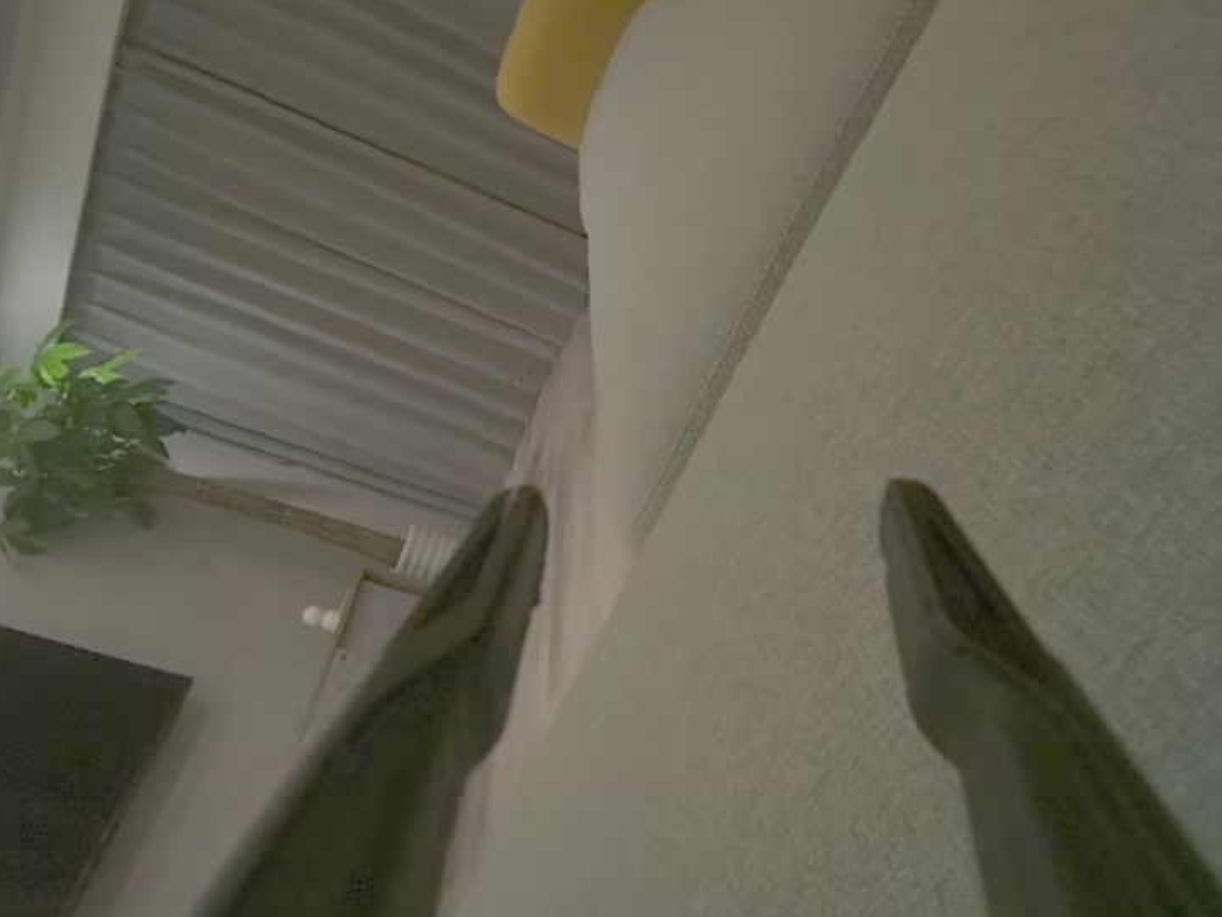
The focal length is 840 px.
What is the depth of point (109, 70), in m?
3.179
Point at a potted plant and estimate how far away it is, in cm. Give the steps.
Position in the image: (63, 435)
Opposite edges: (31, 555), (97, 357)
Span in pixels = sqrt((97 - 31)^2 + (555 - 357)^2) = 209 px
True span: about 77.8 cm
Depth = focal length * true span / span in pixels = 840 * 77.8 / 209 = 312.7 cm
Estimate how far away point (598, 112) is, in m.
2.253
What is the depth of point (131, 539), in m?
3.170
